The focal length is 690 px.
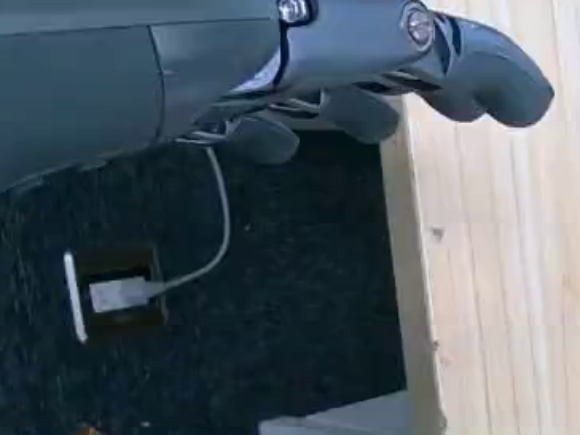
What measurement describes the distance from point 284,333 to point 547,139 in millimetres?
776

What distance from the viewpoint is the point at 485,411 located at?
236mm

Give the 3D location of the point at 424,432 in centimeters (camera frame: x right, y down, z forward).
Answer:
(4.8, 7.6, 23.2)

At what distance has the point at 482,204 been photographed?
25.0 centimetres

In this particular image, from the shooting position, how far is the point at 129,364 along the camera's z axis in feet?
2.95

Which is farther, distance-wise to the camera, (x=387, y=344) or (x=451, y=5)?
(x=387, y=344)

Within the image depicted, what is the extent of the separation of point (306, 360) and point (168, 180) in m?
0.33

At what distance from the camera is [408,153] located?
23.8 cm

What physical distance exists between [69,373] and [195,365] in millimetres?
161

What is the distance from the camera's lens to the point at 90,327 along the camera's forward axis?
0.88 metres

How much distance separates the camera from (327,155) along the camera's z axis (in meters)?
1.09

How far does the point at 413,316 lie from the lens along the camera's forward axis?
238 mm

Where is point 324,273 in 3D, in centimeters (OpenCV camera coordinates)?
(5.6, 8.7, 106.0)

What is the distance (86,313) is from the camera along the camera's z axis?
34.63 inches

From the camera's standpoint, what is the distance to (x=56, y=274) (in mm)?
869

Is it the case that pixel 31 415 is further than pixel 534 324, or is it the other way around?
pixel 31 415

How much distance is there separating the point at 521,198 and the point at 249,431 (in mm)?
786

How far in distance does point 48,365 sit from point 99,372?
0.197 feet

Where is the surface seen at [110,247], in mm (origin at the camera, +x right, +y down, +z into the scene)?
(-224, 41, 905)

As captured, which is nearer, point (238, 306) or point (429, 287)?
point (429, 287)
